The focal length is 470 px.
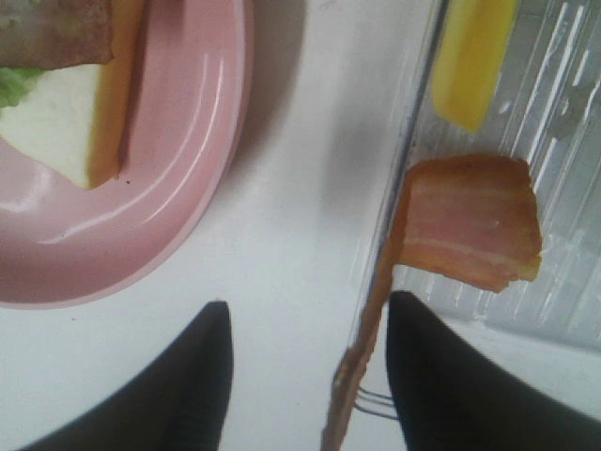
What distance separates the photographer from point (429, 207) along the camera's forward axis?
16.7cm

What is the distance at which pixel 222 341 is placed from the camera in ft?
0.349

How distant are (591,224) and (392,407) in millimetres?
114

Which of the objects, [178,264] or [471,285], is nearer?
[471,285]

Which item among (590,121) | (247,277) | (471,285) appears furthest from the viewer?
(247,277)

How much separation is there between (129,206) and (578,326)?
0.602ft

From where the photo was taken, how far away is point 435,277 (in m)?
0.186

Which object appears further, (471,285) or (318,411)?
(318,411)

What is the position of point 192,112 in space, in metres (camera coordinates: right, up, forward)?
(-0.039, 0.035, 0.169)

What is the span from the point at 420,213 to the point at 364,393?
95mm

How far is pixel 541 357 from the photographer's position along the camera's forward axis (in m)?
0.193

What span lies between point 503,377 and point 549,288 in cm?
11.8

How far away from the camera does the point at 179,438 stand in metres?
0.074

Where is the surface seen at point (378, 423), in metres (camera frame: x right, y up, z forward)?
(0.036, -0.099, 0.219)

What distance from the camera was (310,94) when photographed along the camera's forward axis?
6.63 inches

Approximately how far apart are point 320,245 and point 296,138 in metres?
0.045

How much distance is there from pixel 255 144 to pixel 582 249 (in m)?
0.126

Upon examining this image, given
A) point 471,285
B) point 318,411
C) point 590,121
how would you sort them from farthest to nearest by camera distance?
point 318,411 → point 471,285 → point 590,121

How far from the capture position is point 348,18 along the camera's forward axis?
15.7 cm

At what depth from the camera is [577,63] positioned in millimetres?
151

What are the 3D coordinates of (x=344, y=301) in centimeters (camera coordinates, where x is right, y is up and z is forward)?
(1.8, -3.9, 19.8)

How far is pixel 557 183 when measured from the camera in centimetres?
16.6
